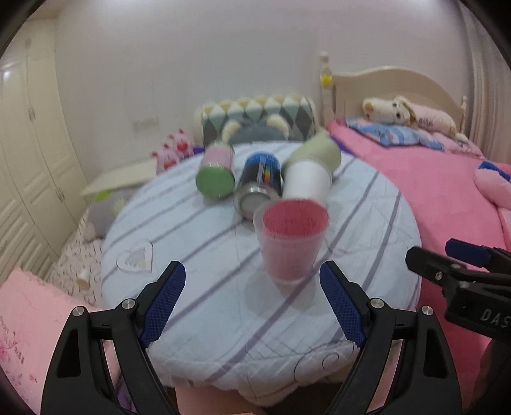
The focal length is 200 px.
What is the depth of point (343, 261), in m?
0.197
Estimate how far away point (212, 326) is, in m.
0.157
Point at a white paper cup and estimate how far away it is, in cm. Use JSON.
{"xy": [307, 179], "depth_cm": 23.9}
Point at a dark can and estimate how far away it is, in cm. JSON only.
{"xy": [259, 185], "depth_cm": 24.5}
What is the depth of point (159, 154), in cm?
71.6
